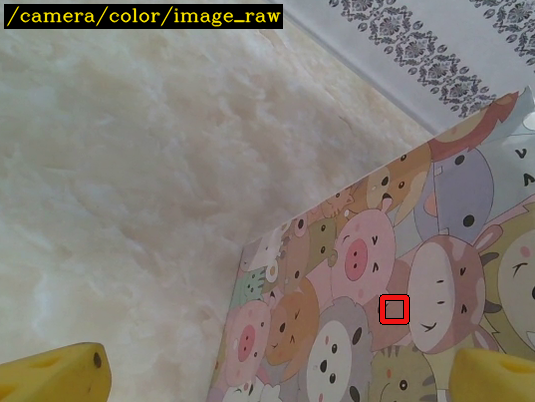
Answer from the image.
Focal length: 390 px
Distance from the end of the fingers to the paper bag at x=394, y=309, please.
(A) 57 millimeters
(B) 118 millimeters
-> B
